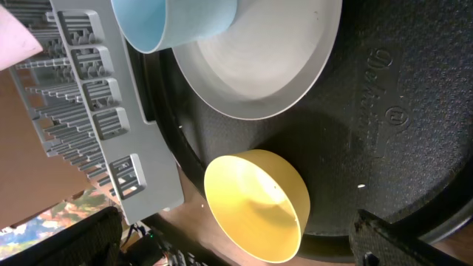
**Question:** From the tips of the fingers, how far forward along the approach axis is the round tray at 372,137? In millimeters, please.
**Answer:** 95 mm

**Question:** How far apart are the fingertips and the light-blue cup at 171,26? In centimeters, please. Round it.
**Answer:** 14 cm

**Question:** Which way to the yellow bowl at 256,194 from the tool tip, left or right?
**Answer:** right

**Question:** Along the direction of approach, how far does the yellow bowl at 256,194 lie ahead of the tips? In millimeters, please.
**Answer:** 160 mm

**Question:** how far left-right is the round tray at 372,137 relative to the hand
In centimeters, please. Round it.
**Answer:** right 11 cm

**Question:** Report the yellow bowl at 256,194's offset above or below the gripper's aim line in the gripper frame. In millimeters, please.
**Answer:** down 117 mm

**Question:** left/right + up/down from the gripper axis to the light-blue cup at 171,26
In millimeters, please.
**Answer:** left 44 mm, up 69 mm

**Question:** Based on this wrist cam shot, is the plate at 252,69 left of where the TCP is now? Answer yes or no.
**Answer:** no

